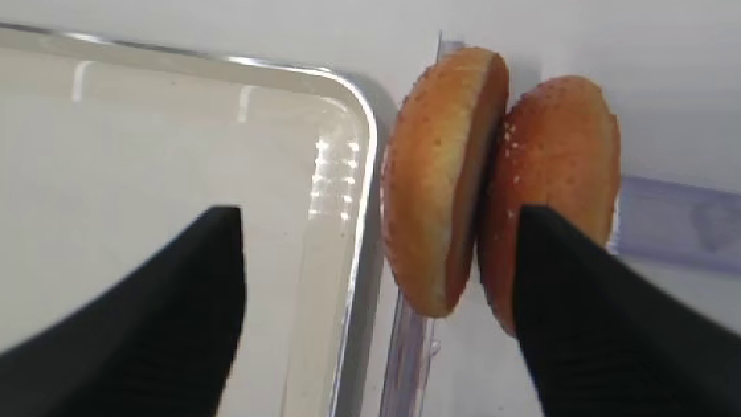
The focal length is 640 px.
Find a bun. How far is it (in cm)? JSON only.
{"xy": [449, 118], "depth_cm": 18.7}
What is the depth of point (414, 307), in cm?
20.4
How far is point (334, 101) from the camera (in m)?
0.301
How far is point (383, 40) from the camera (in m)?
0.303
